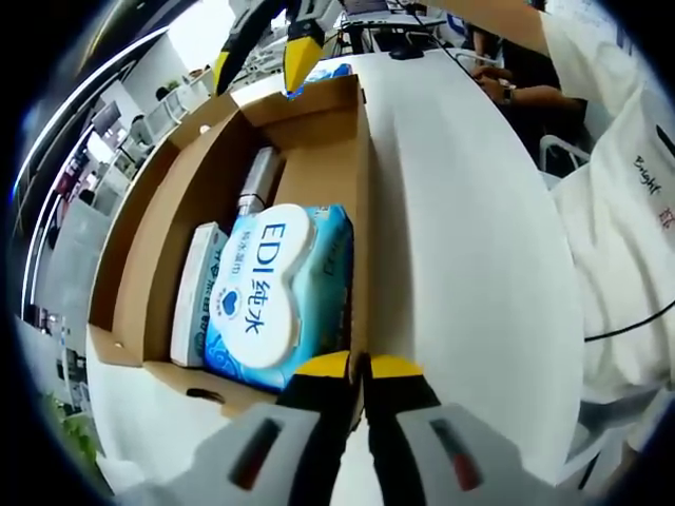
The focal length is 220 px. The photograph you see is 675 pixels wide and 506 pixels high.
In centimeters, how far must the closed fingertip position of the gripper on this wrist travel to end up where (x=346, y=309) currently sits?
3.7

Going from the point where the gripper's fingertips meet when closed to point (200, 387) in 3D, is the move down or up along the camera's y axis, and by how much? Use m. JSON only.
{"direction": "down", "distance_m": 0.025}

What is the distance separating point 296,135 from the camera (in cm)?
24.9

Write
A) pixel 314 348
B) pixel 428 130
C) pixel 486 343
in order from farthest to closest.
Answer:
pixel 428 130
pixel 486 343
pixel 314 348

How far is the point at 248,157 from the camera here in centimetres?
22.7

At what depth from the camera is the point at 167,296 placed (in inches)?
5.00

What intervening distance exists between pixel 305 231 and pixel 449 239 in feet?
0.415

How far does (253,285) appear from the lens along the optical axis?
0.420 feet

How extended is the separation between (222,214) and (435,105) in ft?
1.103

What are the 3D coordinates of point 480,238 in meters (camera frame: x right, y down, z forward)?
(0.117, -0.016, 0.180)

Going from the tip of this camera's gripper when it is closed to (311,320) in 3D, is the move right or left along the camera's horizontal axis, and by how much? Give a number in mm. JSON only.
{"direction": "left", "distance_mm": 22}

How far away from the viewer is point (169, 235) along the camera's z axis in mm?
133

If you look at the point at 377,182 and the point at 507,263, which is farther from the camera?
the point at 377,182

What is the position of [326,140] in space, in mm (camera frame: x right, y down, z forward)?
(-35, -149, 259)

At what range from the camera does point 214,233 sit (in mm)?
156

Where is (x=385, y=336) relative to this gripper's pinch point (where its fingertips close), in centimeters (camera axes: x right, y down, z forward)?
(2.8, 1.2, 4.0)

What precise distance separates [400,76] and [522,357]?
506 mm

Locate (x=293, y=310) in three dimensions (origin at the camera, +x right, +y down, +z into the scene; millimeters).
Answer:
(-34, 31, 120)

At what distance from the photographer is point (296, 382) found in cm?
7.8

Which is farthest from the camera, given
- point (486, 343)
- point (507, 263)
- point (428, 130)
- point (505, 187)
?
point (428, 130)

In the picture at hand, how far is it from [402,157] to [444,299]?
16.6 cm

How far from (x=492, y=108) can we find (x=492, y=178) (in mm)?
192

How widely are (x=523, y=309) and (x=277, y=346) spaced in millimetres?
192

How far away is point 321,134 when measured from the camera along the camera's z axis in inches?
9.82

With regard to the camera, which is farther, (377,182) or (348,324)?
(377,182)

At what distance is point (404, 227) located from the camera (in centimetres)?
20.0

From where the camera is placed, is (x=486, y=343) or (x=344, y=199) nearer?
(x=486, y=343)
